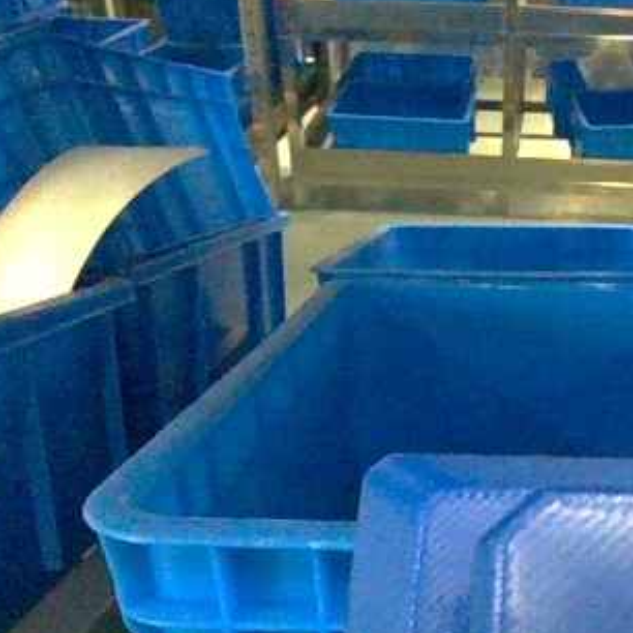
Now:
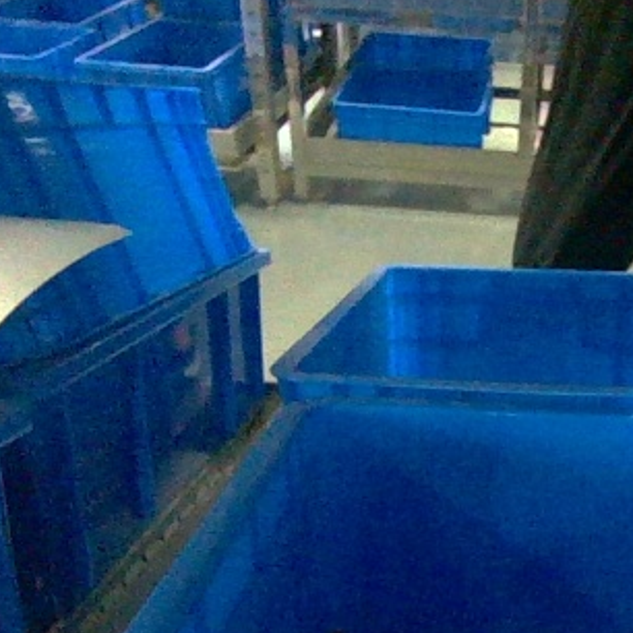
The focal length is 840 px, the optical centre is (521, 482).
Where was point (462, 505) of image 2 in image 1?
[464, 362]
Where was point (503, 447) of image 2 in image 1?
[495, 312]
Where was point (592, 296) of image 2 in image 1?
[566, 248]
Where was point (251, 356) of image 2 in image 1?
[275, 303]
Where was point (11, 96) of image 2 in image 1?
[104, 63]
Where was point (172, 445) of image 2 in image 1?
[221, 360]
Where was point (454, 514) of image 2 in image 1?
[458, 369]
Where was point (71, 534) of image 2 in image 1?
[156, 401]
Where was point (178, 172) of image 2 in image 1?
[219, 139]
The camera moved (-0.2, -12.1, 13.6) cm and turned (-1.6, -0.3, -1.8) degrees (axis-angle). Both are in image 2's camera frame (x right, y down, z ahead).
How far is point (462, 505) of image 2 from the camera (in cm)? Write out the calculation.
Match in image 1: (464, 362)
Lens distortion: small
Without the rotation = (464, 362) rotated by (1.6, 0.3, 1.8) degrees = (472, 336)
Shift in y = 336 − 505 = -169 px
Pixels from centre = 336 − 482 = -146 px
Depth = (focal length × move down − pixels from centre × move ahead) ÷ shift = (840 × (-12.1) − (-146) × 13.6) ÷ (-169) = (-10164 − (-1985.6)) ÷ (-169) = -8178.4 ÷ (-169) = 48.4 cm
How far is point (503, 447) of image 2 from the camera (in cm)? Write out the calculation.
Match in image 1: (495, 312)
Lens distortion: small
Without the rotation = (495, 312) rotated by (1.6, 0.3, 1.8) degrees = (505, 287)
Shift in y = 287 − 447 = -160 px
Pixels from centre = 287 − 482 = -195 px
Depth = (focal length × move down − pixels from centre × move ahead) ÷ shift = (840 × (-12.1) − (-195) × 13.6) ÷ (-160) = (-10164 − (-2652)) ÷ (-160) = -7512 ÷ (-160) = 47.0 cm
